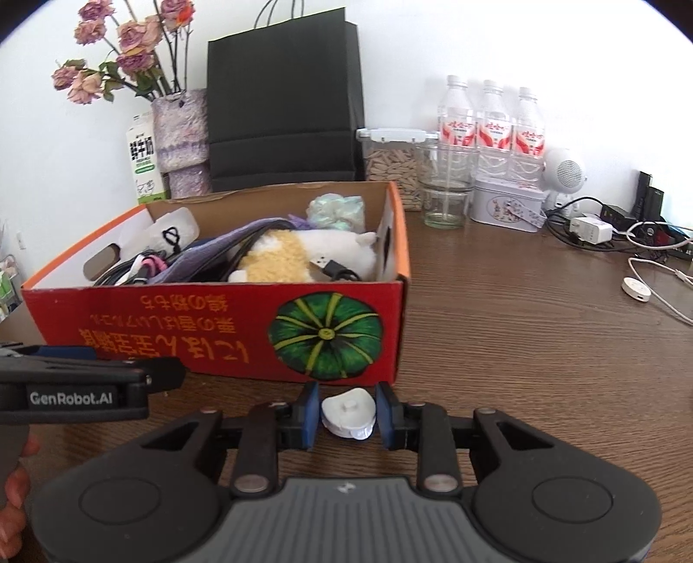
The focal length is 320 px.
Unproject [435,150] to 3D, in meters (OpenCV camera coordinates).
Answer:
(0.123, -0.228, 0.400)

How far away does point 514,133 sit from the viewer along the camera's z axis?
41.8 centimetres

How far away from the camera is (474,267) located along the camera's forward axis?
312mm

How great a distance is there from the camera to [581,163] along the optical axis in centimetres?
39.3

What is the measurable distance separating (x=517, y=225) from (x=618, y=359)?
280mm

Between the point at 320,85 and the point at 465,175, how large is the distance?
0.246 metres

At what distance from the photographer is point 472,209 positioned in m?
0.430

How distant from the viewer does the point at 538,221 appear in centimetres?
39.3

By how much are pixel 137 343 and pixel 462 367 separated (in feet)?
0.713

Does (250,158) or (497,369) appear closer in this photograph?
(497,369)

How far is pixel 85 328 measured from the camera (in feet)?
0.606

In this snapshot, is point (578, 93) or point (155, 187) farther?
point (155, 187)

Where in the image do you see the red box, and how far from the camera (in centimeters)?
[216,328], 16.8 centimeters

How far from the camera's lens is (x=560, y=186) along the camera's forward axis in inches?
16.85

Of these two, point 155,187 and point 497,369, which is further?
point 155,187

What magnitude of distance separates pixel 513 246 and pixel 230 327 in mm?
344

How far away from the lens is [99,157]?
619 mm

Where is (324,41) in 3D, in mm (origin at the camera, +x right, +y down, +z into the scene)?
(-34, -388, 338)
